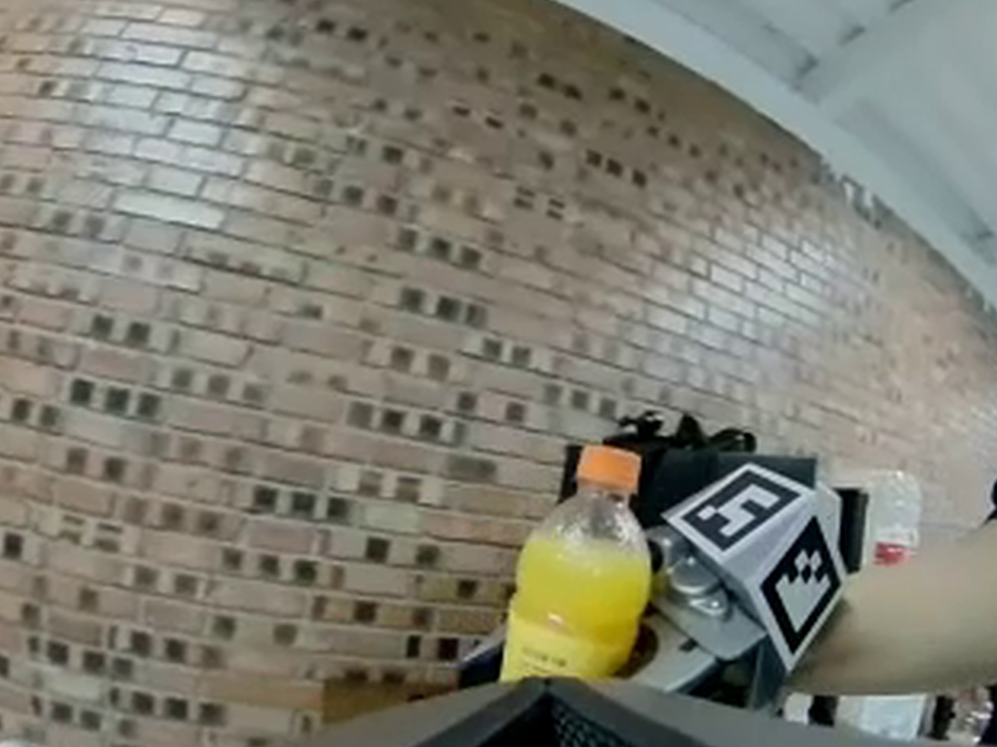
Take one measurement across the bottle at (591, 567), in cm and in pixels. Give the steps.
Physical size ≈ 5.7 cm
Edges: (521, 556), (648, 577)
Size in the image = √((648 - 521)² + (577 - 556)²) = 129 px
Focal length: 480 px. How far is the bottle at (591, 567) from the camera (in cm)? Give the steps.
Depth = focal length · physical size / size in the image = 480 · 5.7 / 129 = 21.2 cm
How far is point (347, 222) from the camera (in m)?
0.91
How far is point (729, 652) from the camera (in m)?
0.20
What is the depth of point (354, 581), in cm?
87.8
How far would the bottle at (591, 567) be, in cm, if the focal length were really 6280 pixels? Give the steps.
Depth = focal length · physical size / size in the image = 6280 · 5.7 / 129 = 277.5 cm
